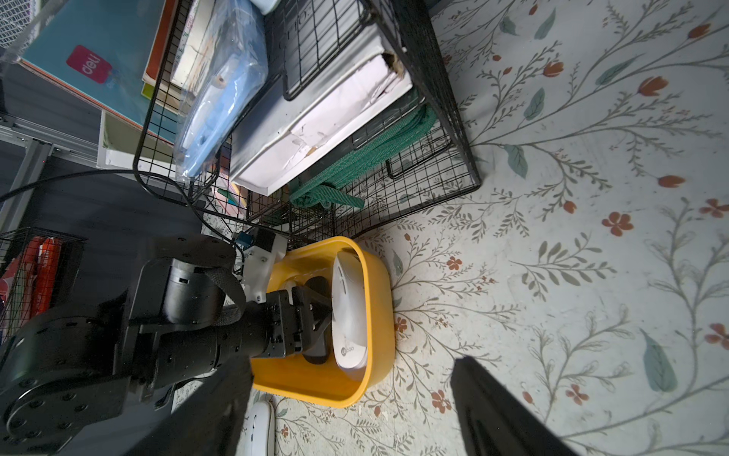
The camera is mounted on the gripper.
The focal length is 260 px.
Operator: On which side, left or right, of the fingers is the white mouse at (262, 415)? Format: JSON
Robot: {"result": "left"}
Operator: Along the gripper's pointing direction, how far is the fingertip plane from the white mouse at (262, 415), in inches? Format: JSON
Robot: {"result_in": 6.7}
